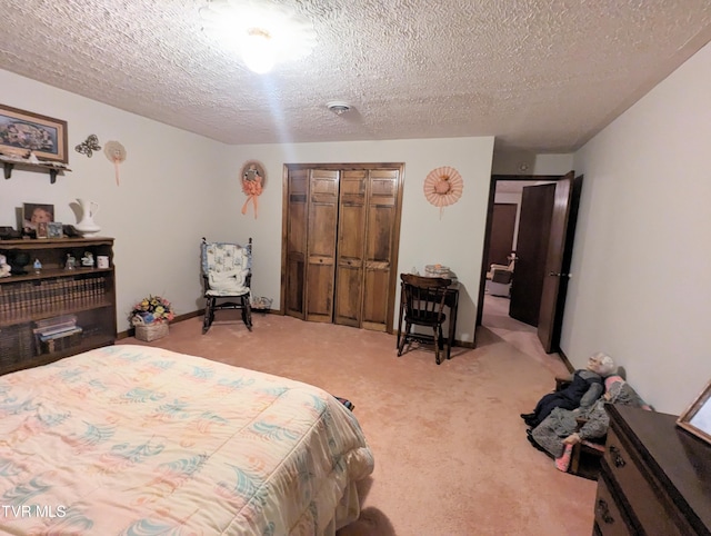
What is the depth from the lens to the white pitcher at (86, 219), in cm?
294.5
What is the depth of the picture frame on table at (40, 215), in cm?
269.7
